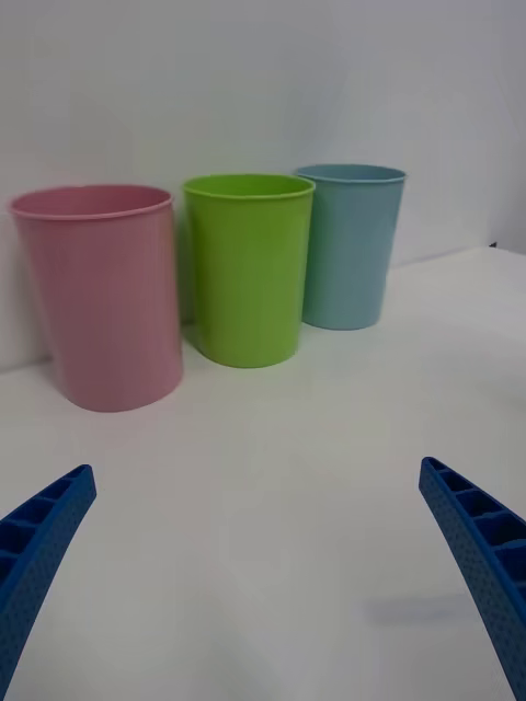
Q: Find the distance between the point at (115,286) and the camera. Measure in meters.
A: It's roughly 0.420 meters from the lens.
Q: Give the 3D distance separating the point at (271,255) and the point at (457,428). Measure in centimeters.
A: Around 28.5 centimeters.
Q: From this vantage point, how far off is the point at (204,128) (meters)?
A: The camera is 0.551 meters from the point at (204,128).
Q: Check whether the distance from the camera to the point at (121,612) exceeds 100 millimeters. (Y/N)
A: Y
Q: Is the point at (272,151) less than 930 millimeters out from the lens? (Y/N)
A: Y
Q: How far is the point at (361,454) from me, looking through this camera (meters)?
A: Around 0.441 meters.
